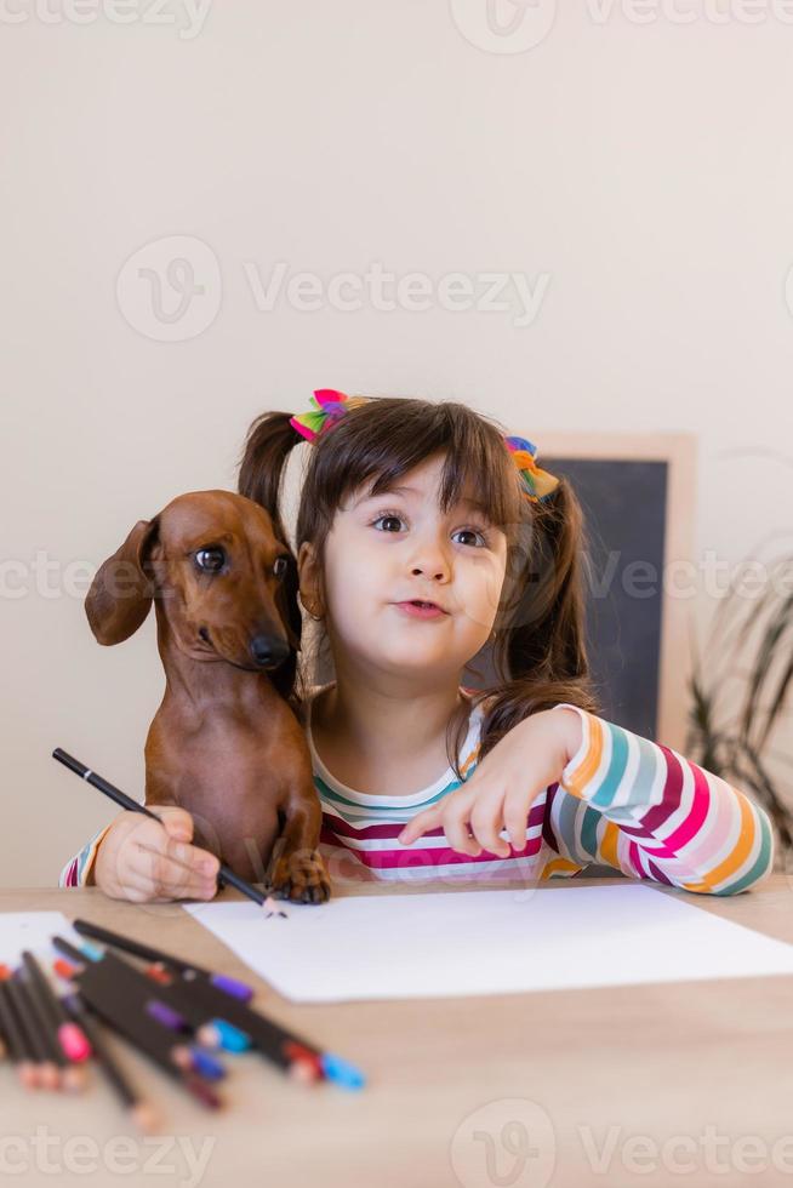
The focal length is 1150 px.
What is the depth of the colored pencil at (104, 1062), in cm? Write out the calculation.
Edges: (64, 996), (151, 1130)
Physical size parallel to the image plane ≈ 5.7 cm
Size in the image = √((151 − 64)² + (1130 − 996)²) = 160 px
Depth = focal length × physical size ÷ size in the image = 1150 × 5.7 ÷ 160 = 41.0 cm
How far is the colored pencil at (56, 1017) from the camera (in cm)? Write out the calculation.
Edges: (29, 952), (75, 1088)
Physical size parallel to the image plane ≈ 5.5 cm
Size in the image = √((75 − 29)² + (1088 − 952)²) = 144 px
Depth = focal length × physical size ÷ size in the image = 1150 × 5.5 ÷ 144 = 43.9 cm
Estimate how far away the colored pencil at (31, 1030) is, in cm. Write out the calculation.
Edges: (8, 971), (40, 1089)
Physical size parallel to the image plane ≈ 4.7 cm
Size in the image = √((40 − 8)² + (1089 − 971)²) = 122 px
Depth = focal length × physical size ÷ size in the image = 1150 × 4.7 ÷ 122 = 44.3 cm
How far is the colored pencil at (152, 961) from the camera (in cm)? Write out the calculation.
Edges: (73, 927), (254, 998)
Physical size parallel to the image plane ≈ 9.1 cm
Size in the image = √((254 − 73)² + (998 − 927)²) = 194 px
Depth = focal length × physical size ÷ size in the image = 1150 × 9.1 ÷ 194 = 53.9 cm
